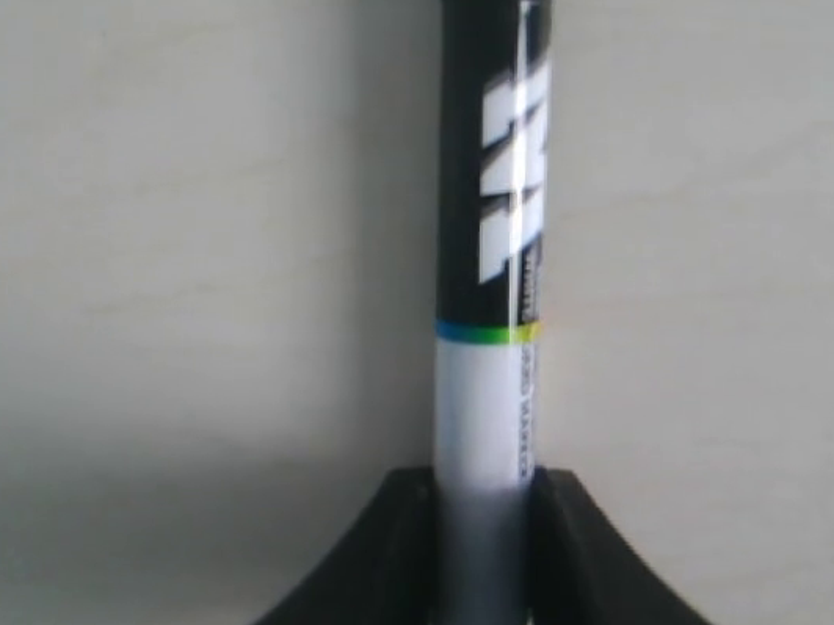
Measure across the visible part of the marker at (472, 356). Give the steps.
Real span ~ 1.3 cm
Endpoints: (436, 355), (536, 358)
Span in the image = sqrt((536 - 436)**2 + (358 - 355)**2) = 100 px
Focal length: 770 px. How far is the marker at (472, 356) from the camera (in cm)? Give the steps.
Distance from the camera = focal length * real span / span in the image = 770 * 1.3 / 100 = 10.0 cm
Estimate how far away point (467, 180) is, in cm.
9.6
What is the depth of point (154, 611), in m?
0.130
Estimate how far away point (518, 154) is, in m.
0.095
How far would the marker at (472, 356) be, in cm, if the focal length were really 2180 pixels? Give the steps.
Distance from the camera = focal length * real span / span in the image = 2180 * 1.3 / 100 = 28.3 cm
